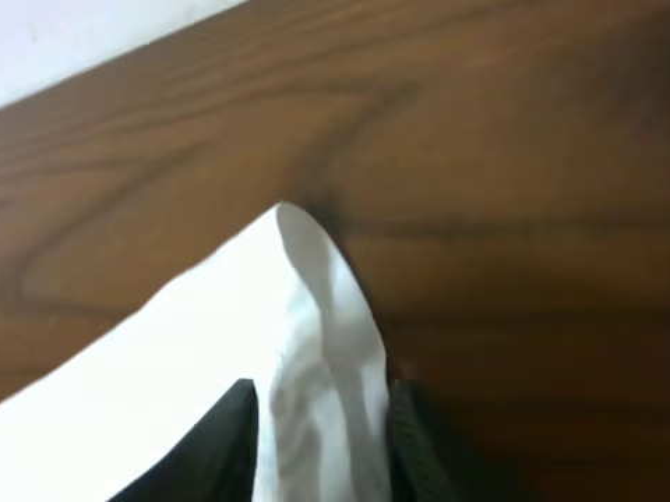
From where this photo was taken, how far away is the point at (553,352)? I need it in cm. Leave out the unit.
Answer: 8.9
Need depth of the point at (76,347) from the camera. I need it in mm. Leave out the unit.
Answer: 146
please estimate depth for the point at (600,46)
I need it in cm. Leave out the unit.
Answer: 10.4
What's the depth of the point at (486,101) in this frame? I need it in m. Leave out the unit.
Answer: 0.112
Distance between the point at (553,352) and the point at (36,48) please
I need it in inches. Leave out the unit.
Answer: 9.5
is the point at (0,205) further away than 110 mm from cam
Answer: Yes.
